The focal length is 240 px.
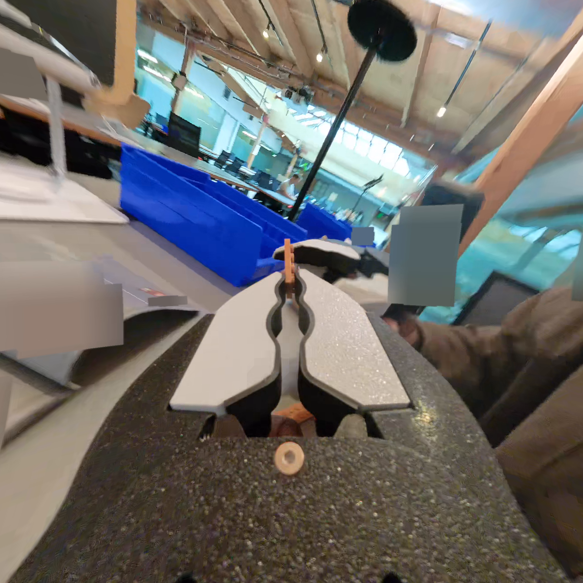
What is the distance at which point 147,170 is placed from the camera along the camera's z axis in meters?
0.377

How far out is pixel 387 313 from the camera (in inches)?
7.90

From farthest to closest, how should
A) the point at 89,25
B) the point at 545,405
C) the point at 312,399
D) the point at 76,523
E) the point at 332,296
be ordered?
the point at 89,25 > the point at 545,405 > the point at 332,296 > the point at 312,399 > the point at 76,523

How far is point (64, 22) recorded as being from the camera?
0.306m

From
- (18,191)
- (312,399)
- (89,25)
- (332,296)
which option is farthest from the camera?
(89,25)

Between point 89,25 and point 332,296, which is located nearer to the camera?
point 332,296

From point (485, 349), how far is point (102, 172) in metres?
2.400

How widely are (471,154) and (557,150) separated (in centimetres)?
152.5

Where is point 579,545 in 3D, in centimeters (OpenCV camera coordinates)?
(19.6, 17.2, 16.6)

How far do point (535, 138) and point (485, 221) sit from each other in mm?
472

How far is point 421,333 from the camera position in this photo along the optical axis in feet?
1.058

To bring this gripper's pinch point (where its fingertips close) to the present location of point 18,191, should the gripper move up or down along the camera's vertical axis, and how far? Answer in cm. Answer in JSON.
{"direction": "up", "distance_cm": 11.3}

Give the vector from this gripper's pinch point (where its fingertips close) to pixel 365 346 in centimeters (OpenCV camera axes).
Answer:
(2.5, 2.8, -6.4)

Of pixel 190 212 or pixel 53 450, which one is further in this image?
pixel 190 212

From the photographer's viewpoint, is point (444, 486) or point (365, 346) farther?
point (365, 346)

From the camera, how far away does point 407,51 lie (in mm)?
1324

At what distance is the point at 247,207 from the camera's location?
0.550m

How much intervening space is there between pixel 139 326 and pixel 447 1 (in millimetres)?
2567

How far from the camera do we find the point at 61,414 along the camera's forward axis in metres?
0.138

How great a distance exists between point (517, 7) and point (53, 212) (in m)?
2.525

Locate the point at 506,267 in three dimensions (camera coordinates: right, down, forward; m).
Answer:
(3.196, -0.363, 3.633)

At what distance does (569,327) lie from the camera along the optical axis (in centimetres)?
26.2

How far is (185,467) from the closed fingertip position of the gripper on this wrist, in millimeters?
107

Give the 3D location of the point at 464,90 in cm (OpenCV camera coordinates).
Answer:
(270.1, -313.2, 381.4)

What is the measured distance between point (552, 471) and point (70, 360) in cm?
35.9

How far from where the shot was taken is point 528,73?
2659 millimetres

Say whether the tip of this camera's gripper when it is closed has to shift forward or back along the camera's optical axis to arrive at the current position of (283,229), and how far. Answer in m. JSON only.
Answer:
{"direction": "forward", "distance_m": 0.386}
